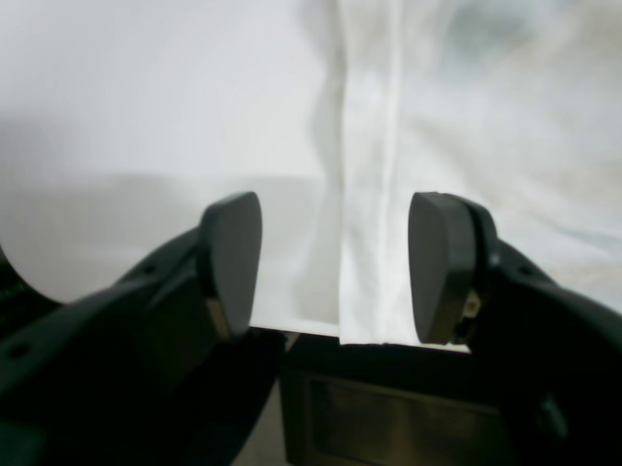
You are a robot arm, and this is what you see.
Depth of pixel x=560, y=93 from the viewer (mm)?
Roughly 114 mm.
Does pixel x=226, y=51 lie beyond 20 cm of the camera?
No
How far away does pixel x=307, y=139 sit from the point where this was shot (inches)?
I'd estimate 6 in.
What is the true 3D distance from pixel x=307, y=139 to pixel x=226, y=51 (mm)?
Best guess: 54 mm.
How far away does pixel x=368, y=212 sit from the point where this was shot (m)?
It's roughly 0.16 m from the lens.
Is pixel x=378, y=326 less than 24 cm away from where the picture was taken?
Yes
